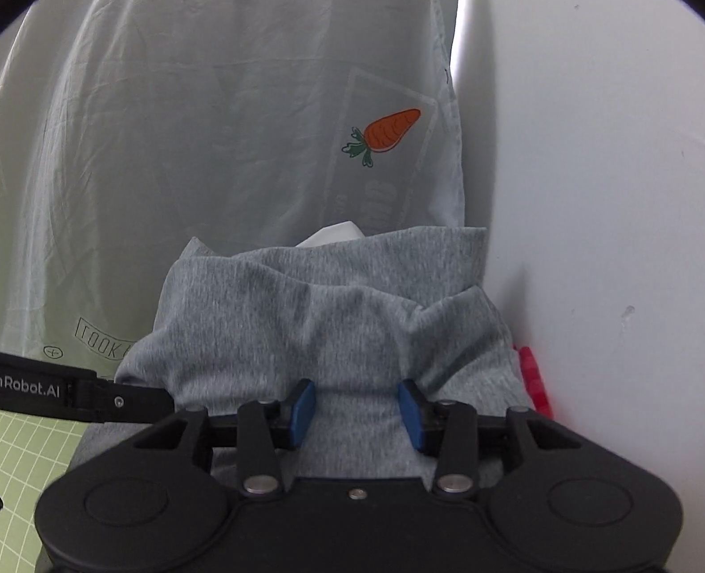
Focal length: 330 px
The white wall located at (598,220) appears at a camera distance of 11.8 cm.
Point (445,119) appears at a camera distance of 21.7 cm.
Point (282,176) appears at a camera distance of 22.2 cm.
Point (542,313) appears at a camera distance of 16.5 cm.
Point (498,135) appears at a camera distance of 18.8 cm.
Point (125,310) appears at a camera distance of 25.4 cm.
